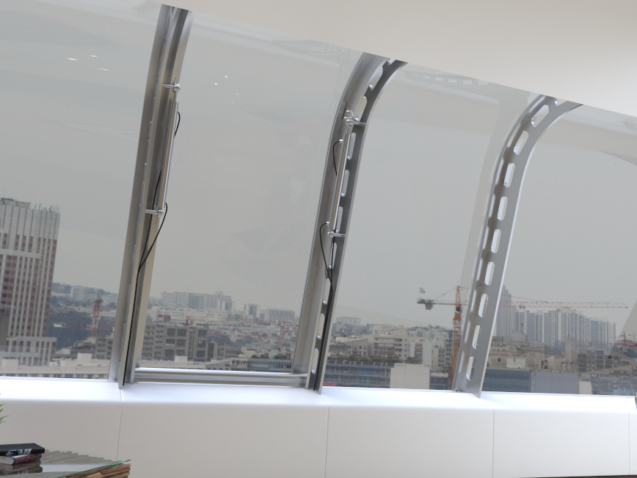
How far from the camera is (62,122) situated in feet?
14.9

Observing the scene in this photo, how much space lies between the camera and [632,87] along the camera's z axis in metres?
4.31

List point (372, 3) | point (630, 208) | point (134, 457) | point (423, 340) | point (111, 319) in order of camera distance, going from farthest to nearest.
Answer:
point (630, 208) > point (423, 340) > point (111, 319) > point (134, 457) > point (372, 3)

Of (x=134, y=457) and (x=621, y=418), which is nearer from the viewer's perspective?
(x=134, y=457)

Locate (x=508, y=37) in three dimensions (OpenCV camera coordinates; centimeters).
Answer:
(109, -115, 372)

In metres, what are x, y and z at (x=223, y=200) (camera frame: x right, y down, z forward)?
(-0.73, -0.29, 5.02)

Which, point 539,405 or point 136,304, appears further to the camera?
point 539,405

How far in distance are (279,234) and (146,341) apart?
4.33 ft

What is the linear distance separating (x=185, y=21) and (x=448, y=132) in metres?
2.42

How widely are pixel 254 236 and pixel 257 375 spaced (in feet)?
3.64

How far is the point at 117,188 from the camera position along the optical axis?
475cm

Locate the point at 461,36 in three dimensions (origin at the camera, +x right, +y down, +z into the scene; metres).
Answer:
(0.83, -1.17, 3.75)

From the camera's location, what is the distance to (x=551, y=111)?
5.29m

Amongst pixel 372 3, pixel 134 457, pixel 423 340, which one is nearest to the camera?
pixel 372 3

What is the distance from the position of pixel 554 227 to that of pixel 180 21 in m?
3.86

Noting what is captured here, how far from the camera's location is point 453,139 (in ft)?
18.2

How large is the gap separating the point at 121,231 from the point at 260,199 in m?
1.07

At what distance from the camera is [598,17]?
11.3 feet

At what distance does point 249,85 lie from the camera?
191 inches

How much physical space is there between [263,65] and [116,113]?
111 cm

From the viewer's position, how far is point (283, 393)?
5.11 metres

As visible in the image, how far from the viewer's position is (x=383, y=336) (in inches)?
224
